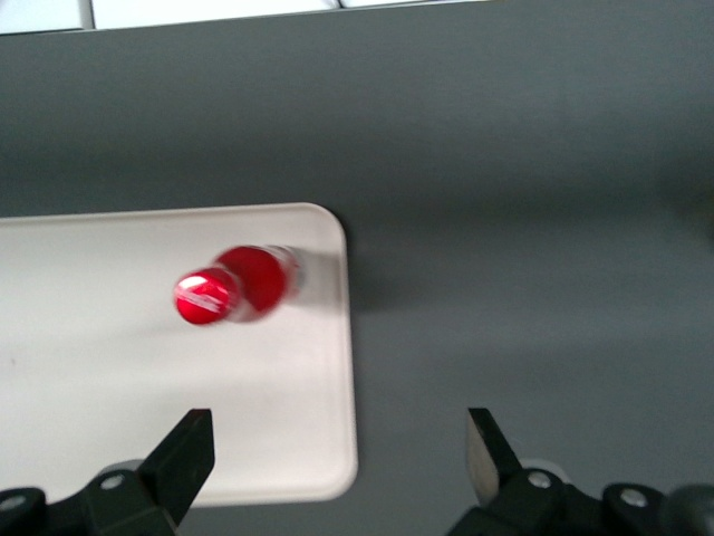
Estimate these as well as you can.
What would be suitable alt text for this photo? A red-capped bottle stands on a white tray over a dark grey surface, with black gripper fingers at the bottom edge.
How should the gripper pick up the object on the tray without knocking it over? Centre the open fingers around it and close them gently before lifting it straight up.
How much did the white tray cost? Can't tell from the photo
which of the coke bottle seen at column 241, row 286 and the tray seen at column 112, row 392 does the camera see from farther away tray
